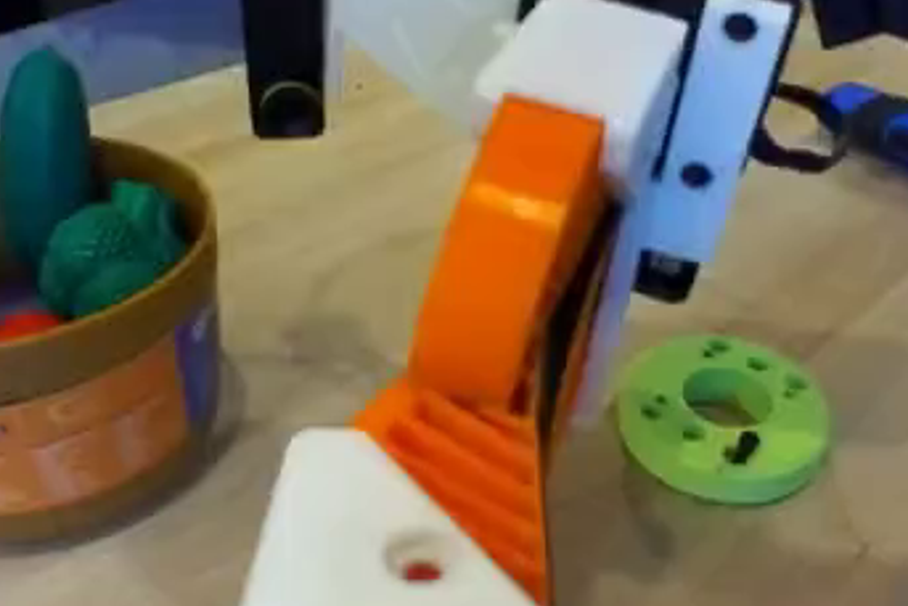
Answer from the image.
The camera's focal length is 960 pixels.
Question: 20cm: is the green disc wider than that?
[1] No
[2] Yes
Answer: [1] No

Question: distance from camera to the green disc?
[1] 41.8cm
[2] 26.0cm
[3] 10.1cm
[4] 16.2cm
Answer: [1] 41.8cm

